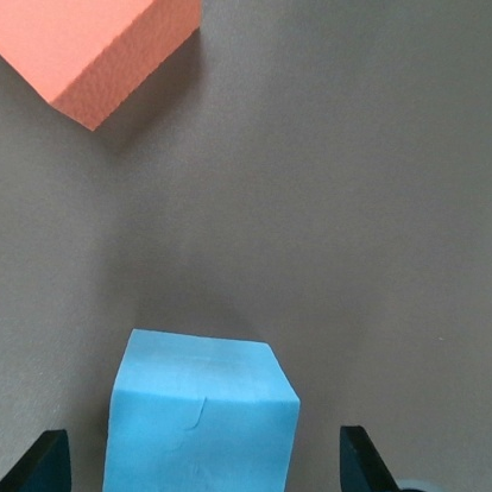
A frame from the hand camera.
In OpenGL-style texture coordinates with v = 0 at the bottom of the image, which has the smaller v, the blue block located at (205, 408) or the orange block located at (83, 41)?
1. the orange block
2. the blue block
2
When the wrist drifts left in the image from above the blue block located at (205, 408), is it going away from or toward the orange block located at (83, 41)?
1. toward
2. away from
1
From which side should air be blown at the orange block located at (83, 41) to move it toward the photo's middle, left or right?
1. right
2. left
2
